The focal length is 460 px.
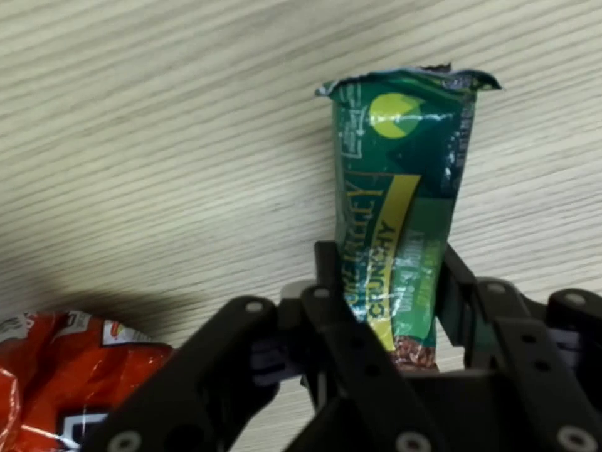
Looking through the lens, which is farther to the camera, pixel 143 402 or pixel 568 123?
pixel 568 123

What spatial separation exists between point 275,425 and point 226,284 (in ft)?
0.34

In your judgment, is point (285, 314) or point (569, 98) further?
point (569, 98)

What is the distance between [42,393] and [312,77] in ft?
0.60

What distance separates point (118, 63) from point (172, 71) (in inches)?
0.91

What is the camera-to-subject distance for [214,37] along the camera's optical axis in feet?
0.60

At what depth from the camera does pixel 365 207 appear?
0.14 meters

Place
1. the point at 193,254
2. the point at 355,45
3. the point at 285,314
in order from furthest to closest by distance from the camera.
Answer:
1. the point at 193,254
2. the point at 355,45
3. the point at 285,314

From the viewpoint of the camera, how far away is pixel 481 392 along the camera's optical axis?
0.09m

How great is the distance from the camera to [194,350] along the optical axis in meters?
0.10

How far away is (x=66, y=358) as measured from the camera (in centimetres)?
21.8

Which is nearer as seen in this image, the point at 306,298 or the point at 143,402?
the point at 143,402

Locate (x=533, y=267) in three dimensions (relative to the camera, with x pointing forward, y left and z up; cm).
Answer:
(22.5, -11.4, -2.0)

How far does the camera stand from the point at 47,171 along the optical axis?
0.705 ft

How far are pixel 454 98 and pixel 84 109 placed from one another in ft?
0.52

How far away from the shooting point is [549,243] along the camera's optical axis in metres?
0.22

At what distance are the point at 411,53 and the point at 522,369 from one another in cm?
13.6

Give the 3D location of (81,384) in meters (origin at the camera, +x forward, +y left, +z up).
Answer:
(0.215, 0.103, -0.074)

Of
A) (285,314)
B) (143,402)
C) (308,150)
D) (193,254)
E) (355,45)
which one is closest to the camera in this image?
(143,402)

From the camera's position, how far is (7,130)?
20.7cm

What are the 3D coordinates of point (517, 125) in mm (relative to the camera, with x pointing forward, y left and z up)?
(194, -92, 42)

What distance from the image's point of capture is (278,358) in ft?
0.39

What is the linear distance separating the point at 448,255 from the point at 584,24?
10.6 cm
